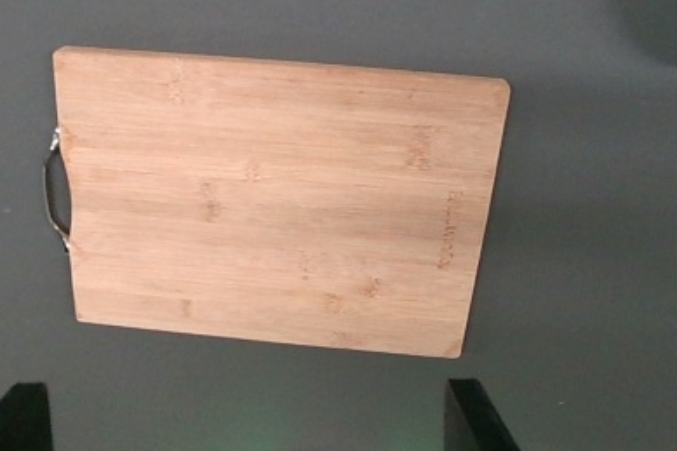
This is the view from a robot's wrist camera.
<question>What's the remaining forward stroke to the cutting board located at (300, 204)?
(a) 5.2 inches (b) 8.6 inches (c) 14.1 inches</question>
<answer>c</answer>
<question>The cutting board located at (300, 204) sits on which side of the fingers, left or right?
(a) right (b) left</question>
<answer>a</answer>
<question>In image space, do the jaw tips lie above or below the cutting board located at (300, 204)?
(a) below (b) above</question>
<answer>a</answer>
